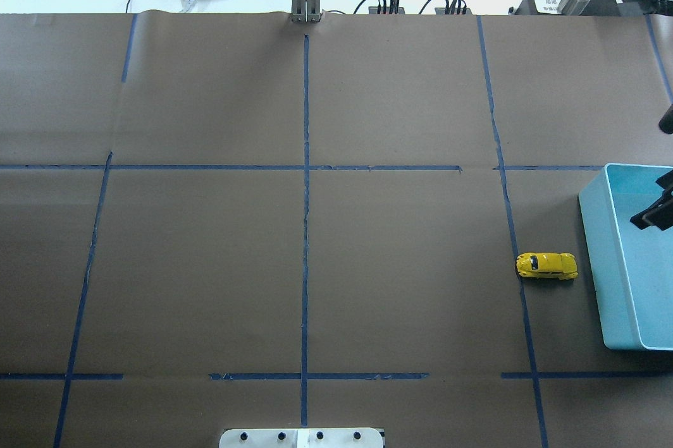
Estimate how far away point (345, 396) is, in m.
0.743
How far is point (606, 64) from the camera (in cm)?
99.2
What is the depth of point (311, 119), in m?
0.938
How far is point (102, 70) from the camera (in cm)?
97.9
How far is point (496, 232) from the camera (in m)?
0.853
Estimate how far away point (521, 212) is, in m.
0.862
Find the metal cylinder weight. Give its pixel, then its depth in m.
(570, 4), 1.079 m
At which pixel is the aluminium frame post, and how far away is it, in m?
(306, 7), 0.990 m
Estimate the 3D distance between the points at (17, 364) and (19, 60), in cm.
65.8
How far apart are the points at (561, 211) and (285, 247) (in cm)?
54.4
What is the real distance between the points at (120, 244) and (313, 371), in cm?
42.9
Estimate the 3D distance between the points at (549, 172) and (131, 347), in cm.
86.3
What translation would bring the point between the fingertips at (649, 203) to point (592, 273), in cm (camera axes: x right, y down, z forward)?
2.1, 12.2, 16.7
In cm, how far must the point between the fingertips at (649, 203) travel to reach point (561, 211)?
21.7
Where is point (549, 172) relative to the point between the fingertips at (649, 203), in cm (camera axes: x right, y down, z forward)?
-1.8, -7.2, 24.5
